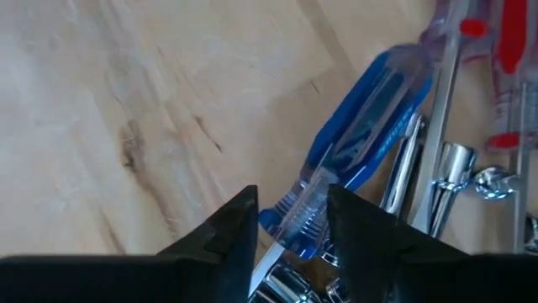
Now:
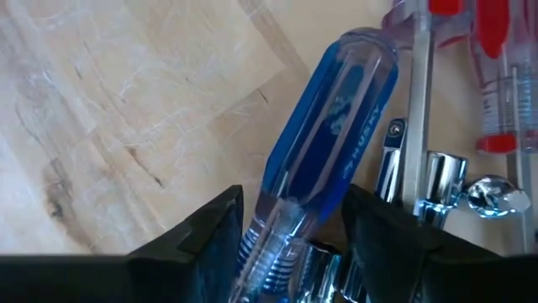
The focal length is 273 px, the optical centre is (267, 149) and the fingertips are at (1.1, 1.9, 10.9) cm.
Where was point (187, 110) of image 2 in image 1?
[249, 91]
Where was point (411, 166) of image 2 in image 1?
[429, 153]
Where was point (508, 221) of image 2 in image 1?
[505, 204]
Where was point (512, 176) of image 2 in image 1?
[513, 167]
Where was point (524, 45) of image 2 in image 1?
[536, 66]
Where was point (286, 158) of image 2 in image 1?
[330, 139]
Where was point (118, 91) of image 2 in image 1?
[193, 69]
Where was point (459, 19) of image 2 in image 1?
[482, 41]
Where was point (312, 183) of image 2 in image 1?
[350, 159]
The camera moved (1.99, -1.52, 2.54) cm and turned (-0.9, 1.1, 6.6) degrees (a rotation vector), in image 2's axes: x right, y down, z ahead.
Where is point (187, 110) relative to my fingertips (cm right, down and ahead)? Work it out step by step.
In image 1: (249, 91)
Lens distortion: small
Corrected for the turn = (249, 91) rotated by (0.9, -1.1, -6.6) degrees = (237, 89)
Parallax in x = 237 − 187 = 50 px
Pixels from centre = 237 − 267 = -30 px
Depth = (focal length × move right − pixels from centre × move ahead) / parallax = (273 × 1.99 − (-30) × 2.54) / 50 = (543.27 − (-76.2)) / 50 = 619.47 / 50 = 12.4 cm
Right of the camera = (x − centre x) × depth / focal length = (187 − 267) × 12.4 / 273 = -3.6 cm
Down from the camera = (y − centre y) × depth / focal length = (110 − 149) × 12.4 / 273 = -1.8 cm
From the fingertips = (right, down, depth) − fingertips = (-3.6, -1.8, 12.4) − (1.1, 1.9, 10.9) = (-4.7, -3.7, 1.5) cm
Between the fingers? no
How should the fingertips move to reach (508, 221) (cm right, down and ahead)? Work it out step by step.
In image 1: (505, 204)
Lens distortion: small
Corrected for the turn = (505, 204) rotated by (0.9, -1.1, -6.6) degrees = (500, 172)
Parallax in y = 172 − 221 = -49 px
Pixels from centre = 172 − 149 = 23 px
Depth = (focal length × move down − pixels from centre × move ahead) / parallax = (273 × (-1.52) − 23 × 2.54) / (-49) = (-414.96 − 58.42) / (-49) = -473.38 / (-49) = 9.7 cm
Right of the camera = (x − centre x) × depth / focal length = (508 − 267) × 9.7 / 273 = 8.6 cm
Down from the camera = (y − centre y) × depth / focal length = (221 − 149) × 9.7 / 273 = 2.6 cm
From the fingertips = (right, down, depth) − fingertips = (8.6, 2.6, 9.7) − (1.1, 1.9, 10.9) = (7.5, 0.7, -1.2) cm
Between the fingers? no
